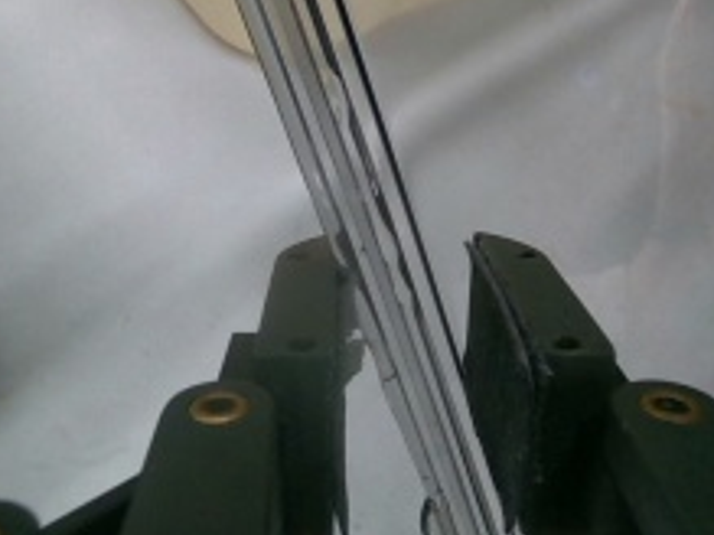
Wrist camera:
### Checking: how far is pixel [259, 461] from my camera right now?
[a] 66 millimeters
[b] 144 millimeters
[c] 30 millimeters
[a] 66 millimeters

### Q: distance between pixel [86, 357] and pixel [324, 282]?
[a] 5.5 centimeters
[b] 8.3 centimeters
[b] 8.3 centimeters

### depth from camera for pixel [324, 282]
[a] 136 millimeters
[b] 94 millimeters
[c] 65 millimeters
[b] 94 millimeters

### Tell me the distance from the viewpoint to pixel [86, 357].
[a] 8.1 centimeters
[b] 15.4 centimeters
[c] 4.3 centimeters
[b] 15.4 centimeters

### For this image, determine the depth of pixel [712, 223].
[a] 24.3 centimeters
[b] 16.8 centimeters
[a] 24.3 centimeters

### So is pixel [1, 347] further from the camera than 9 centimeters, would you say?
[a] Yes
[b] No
[a] Yes

